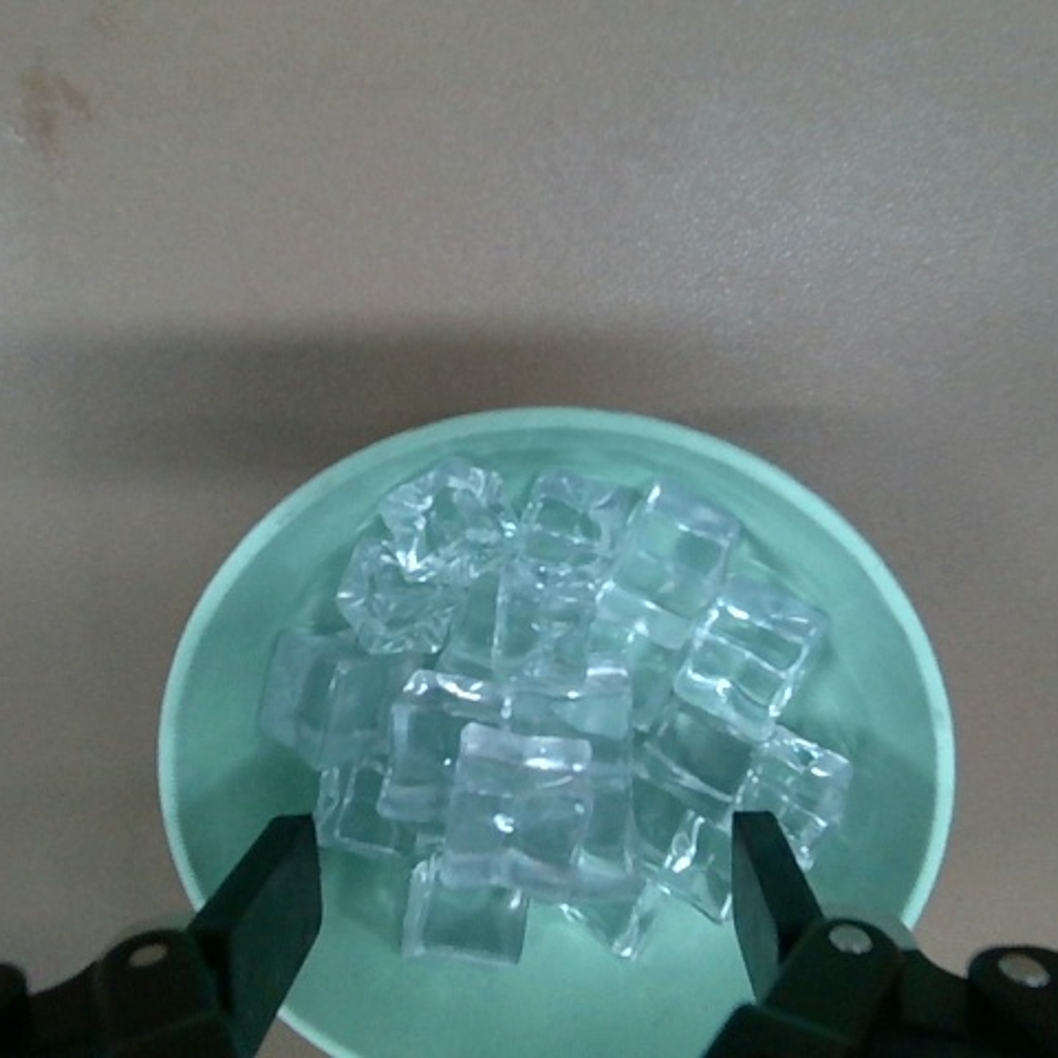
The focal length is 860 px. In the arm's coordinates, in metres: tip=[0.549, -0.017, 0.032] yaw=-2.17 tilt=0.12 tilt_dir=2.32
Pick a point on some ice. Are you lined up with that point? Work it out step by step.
Ice: pixel (552, 706)
Going straight down, the gripper lands at: (529, 801)
Offset right in the image ≈ 0.005 m
Offset up in the image ≈ 0.021 m
Image right, in the arm's axes = (cos(yaw), sin(yaw)) = (cos(-2.17), sin(-2.17)) = (-0.564, -0.826)
Image up, in the arm's axes = (-sin(yaw), cos(yaw)) = (0.826, -0.564)
Move = offset right × image right + offset up × image up = 0.005 × (-0.564, -0.826) + 0.021 × (0.826, -0.564) = (0.015, -0.016) m
Target = tip + move = (0.549, -0.017) + (0.015, -0.016) = (0.564, -0.033) m
Distance to move = √(0.015² + (-0.016)²) = 0.022 m
Lined up (within 0.02 m)? 0.022 ≥ 0.02, so no
